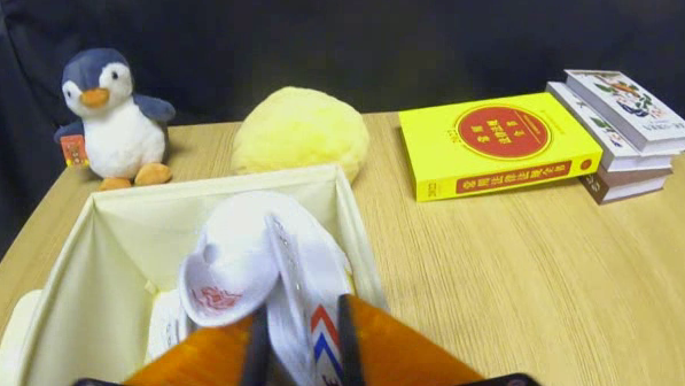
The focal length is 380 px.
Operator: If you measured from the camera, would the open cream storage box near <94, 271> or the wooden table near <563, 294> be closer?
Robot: The open cream storage box
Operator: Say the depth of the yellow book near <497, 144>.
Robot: Approximately 45.8 centimeters
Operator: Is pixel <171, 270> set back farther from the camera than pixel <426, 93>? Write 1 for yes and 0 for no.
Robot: 0
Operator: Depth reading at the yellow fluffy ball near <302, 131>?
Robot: Approximately 40.2 centimeters
